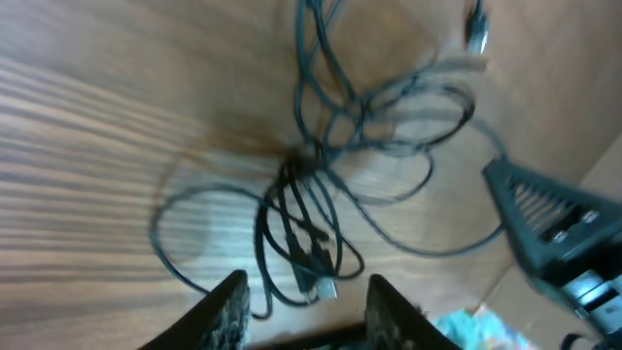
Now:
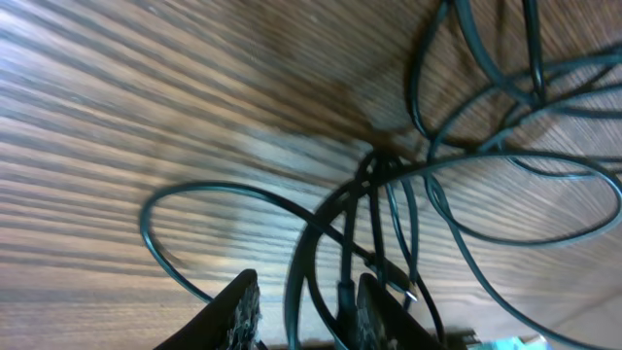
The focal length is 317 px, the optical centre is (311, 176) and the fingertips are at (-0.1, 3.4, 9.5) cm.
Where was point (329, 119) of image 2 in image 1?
[257, 144]
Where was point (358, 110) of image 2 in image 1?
[272, 137]
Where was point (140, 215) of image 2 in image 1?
[149, 230]
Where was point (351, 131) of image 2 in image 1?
[271, 150]
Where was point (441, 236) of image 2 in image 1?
[358, 218]
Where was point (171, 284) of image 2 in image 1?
[170, 286]
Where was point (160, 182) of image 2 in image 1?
[160, 203]
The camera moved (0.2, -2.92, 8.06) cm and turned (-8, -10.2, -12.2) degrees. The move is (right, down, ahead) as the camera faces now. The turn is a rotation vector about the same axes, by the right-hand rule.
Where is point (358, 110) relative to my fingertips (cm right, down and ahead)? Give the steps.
Same point in image 1: (272, 137)
Lens distortion: small
With the camera's turn undone = (272, 137) rotated by (8, 10.2, 12.2) degrees = (342, 90)
Shift in y = 90 - 110 = -20 px
Pixels from centre = 90 - 176 = -86 px
Depth = (focal length * move down - pixels from centre * move ahead) / shift = (317 * (-2.92) - (-86) * 8.06) / (-20) = (-925.64 - (-693.16)) / (-20) = -232.48 / (-20) = 11.6 cm
Right of the camera = (x - centre x) * depth / focal length = (358 - 311) * 11.6 / 317 = 1.7 cm
Down from the camera = (y - centre y) * depth / focal length = (110 - 176) * 11.6 / 317 = -2.4 cm
From the fingertips = (right, down, depth) - fingertips = (1.7, -2.4, 11.6) - (-0.1, 3.4, 9.5) = (1.8, -5.8, 2.1) cm
Would the fingertips close on that exact spot? no
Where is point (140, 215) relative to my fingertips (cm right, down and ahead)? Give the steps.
Same point in image 1: (149, 230)
Lens distortion: small
With the camera's turn undone = (149, 230) rotated by (8, 10.2, 12.2) degrees = (213, 156)
Shift in x = 213 - 140 = 73 px
Pixels from centre = 213 - 311 = -98 px
Depth = (focal length * move right - pixels from centre * move ahead) / shift = (317 * 0.2 - (-98) * 8.06) / 73 = (63.4 - (-789.88)) / 73 = 853.28 / 73 = 11.7 cm
Right of the camera = (x - centre x) * depth / focal length = (140 - 311) * 11.7 / 317 = -6.3 cm
Down from the camera = (y - centre y) * depth / focal length = (215 - 176) * 11.7 / 317 = 1.4 cm
From the fingertips = (right, down, depth) - fingertips = (-6.3, 1.4, 11.7) - (-0.1, 3.4, 9.5) = (-6.2, -2.0, 2.2) cm
Would the fingertips close on that exact spot? no
